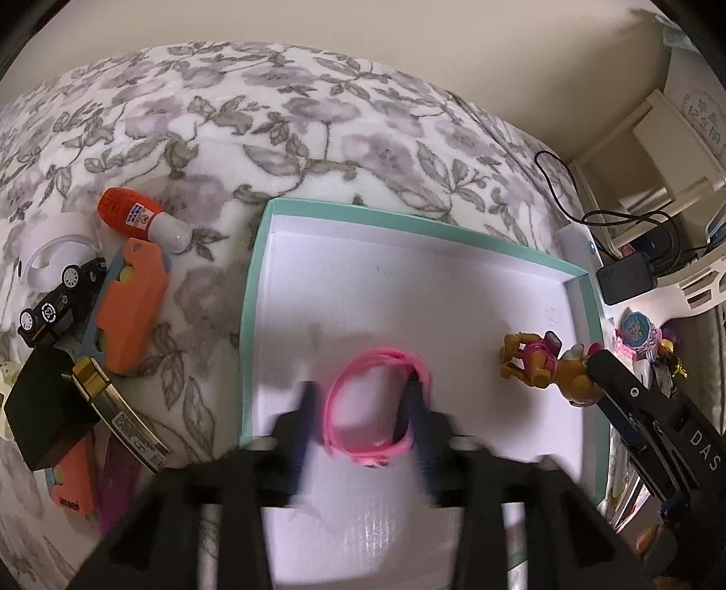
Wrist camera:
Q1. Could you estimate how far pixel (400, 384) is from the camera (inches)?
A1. 6.1 inches or so.

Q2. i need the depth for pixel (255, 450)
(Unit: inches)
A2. The depth is 2.9 inches.

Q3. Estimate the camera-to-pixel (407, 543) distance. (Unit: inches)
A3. Maybe 4.8 inches.

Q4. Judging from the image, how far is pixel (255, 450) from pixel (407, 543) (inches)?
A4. approx 4.9 inches

